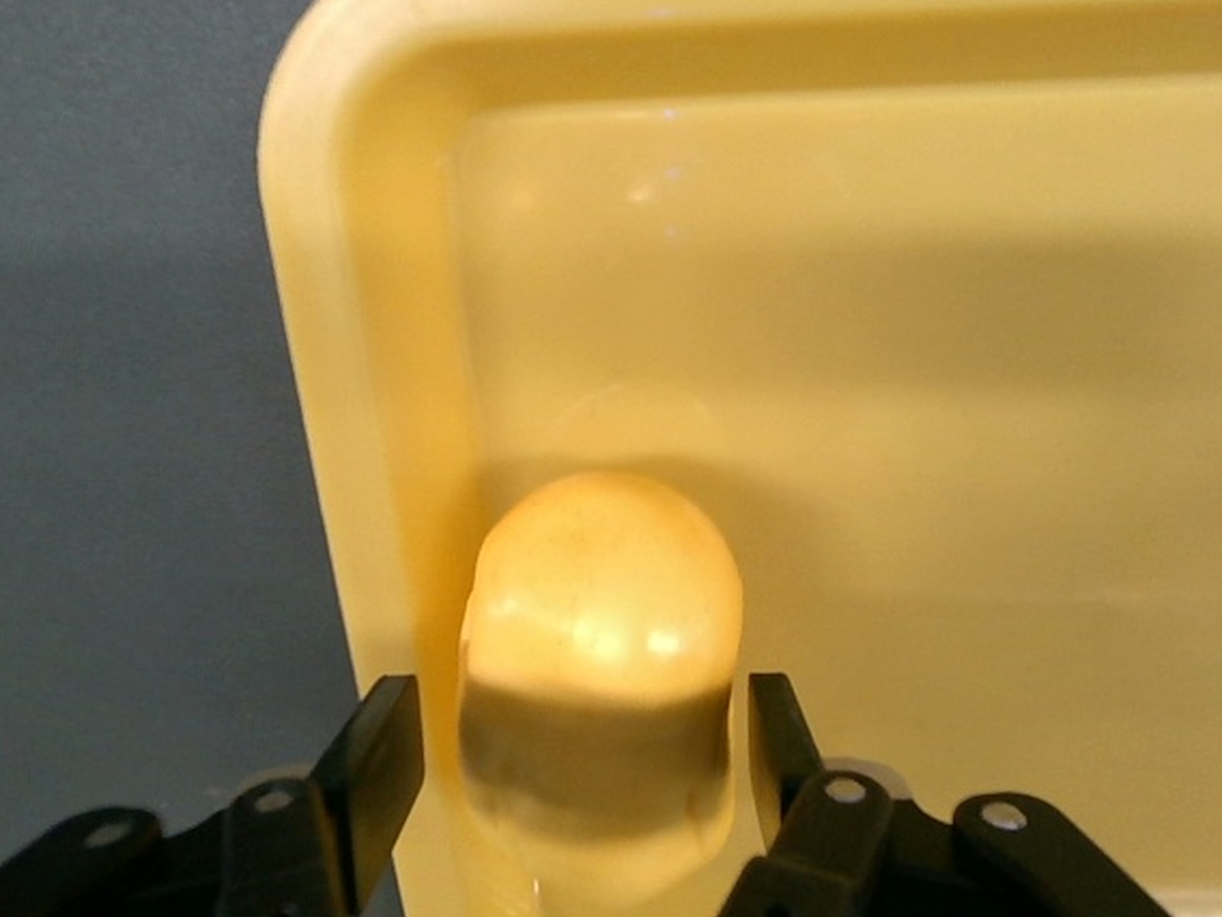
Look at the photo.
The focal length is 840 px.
From one end to the other, the yellow-orange potato is roughly 0.071 metres.
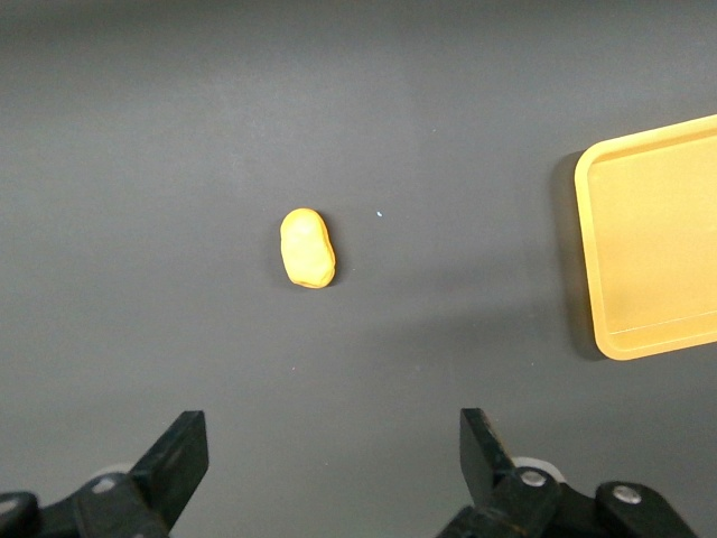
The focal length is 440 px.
From one end to the other, the potato is roughly 0.093 metres.
